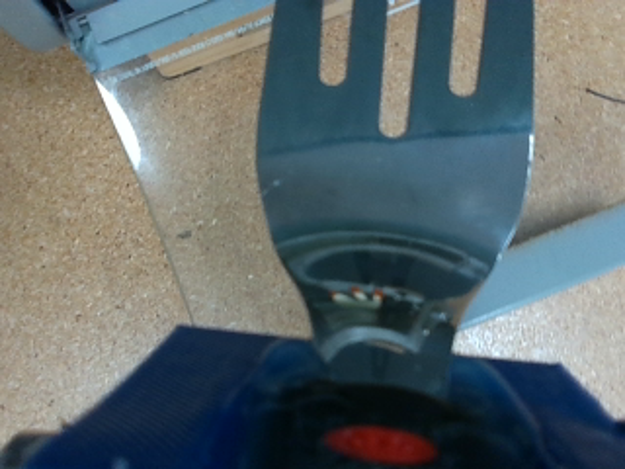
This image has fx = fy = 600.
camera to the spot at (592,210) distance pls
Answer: 11.6 inches
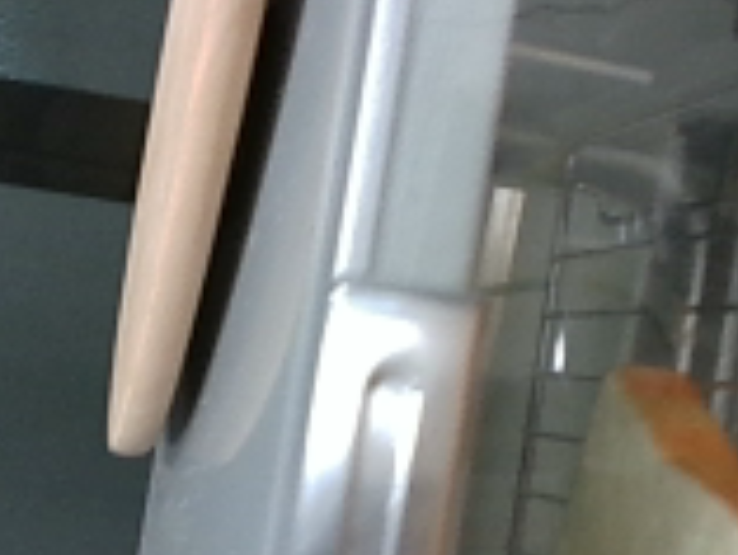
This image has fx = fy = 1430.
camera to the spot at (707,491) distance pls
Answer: 11.1 inches
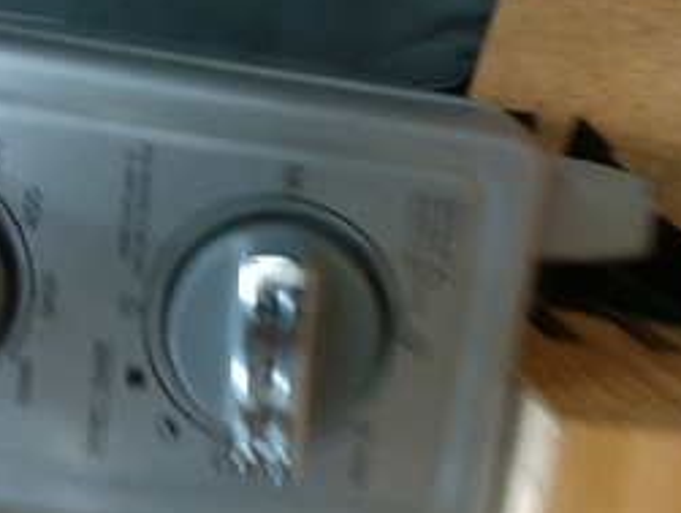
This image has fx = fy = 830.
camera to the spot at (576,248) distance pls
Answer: 6.3 inches
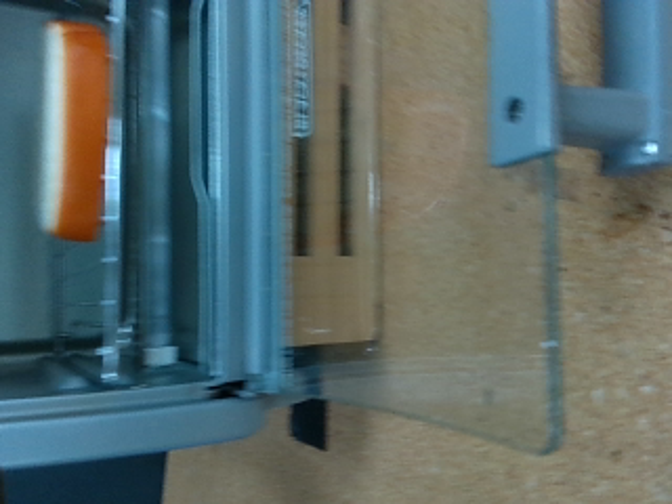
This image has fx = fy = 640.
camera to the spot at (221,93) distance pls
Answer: 12.1 inches
